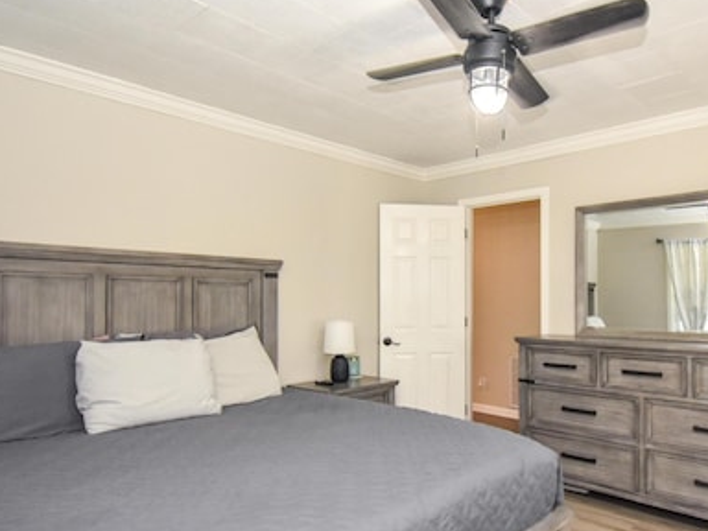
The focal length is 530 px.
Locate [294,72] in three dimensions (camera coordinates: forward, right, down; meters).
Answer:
(2.93, -0.29, -1.00)

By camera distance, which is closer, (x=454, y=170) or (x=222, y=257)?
(x=222, y=257)

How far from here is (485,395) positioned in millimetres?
5669

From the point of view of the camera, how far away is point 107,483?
1704mm

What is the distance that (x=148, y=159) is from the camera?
332 cm

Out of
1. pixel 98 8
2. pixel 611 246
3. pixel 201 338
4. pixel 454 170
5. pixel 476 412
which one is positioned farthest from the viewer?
pixel 476 412

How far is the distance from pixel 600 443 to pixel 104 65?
136 inches

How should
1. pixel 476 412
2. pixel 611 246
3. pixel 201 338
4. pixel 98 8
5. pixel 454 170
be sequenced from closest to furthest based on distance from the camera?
1. pixel 98 8
2. pixel 201 338
3. pixel 611 246
4. pixel 454 170
5. pixel 476 412

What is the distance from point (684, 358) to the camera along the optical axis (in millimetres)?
2728

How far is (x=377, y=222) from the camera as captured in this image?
14.9 feet

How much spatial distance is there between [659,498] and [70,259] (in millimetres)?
3437

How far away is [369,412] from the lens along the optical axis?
102 inches

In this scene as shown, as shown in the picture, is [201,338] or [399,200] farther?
[399,200]

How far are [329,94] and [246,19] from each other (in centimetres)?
84

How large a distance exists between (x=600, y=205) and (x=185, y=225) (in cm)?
275

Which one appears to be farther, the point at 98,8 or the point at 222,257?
the point at 222,257

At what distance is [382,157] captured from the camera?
14.8 ft

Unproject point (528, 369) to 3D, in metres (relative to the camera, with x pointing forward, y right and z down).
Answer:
(3.45, 1.19, 0.71)

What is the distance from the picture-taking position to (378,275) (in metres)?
4.50

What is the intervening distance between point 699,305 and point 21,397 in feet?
11.8

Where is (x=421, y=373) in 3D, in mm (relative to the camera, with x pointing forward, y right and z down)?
(4371, 578, 903)

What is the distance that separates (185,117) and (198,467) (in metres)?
2.30

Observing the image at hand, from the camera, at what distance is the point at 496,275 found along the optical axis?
5711mm
